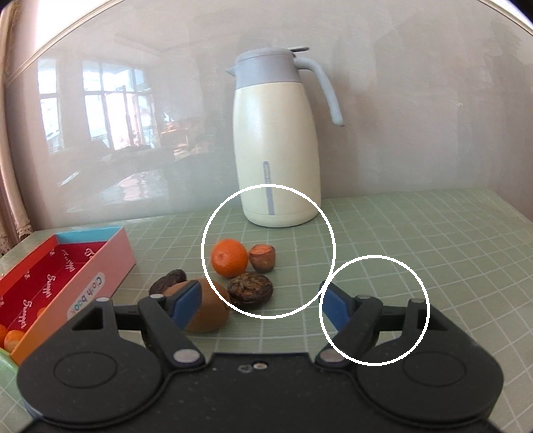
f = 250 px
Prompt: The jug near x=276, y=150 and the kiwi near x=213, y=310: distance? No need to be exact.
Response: I'd say 22 cm.

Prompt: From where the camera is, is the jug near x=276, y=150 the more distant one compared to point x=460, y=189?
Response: No

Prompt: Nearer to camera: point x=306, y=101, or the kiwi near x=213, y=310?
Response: The kiwi near x=213, y=310 is nearer.

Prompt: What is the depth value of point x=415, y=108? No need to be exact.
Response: Approximately 37 cm.

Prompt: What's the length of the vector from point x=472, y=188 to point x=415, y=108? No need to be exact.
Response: Around 24 cm, point to point.

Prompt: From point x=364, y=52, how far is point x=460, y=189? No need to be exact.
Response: They're about 35 cm apart.

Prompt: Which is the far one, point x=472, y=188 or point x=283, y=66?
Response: Point x=472, y=188 sits farther back.

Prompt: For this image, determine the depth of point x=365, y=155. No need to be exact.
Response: Looks like 43 cm.

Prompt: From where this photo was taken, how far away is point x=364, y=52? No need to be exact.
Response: It's 34 cm away.

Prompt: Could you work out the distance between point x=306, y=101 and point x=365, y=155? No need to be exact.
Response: The distance is about 18 cm.

